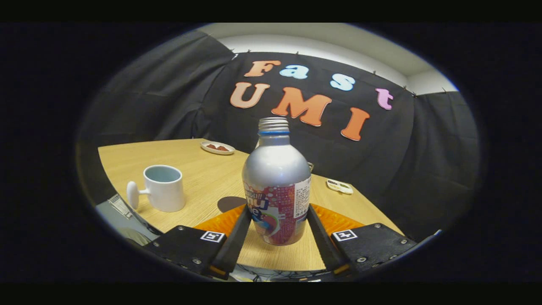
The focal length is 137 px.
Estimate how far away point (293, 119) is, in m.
0.905
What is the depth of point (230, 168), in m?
0.574
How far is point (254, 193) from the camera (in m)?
0.114
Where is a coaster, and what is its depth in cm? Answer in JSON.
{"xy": [229, 203], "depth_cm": 31.2}
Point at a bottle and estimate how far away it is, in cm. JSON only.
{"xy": [277, 190], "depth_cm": 10.8}
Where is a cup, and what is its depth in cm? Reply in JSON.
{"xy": [163, 188], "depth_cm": 15.5}
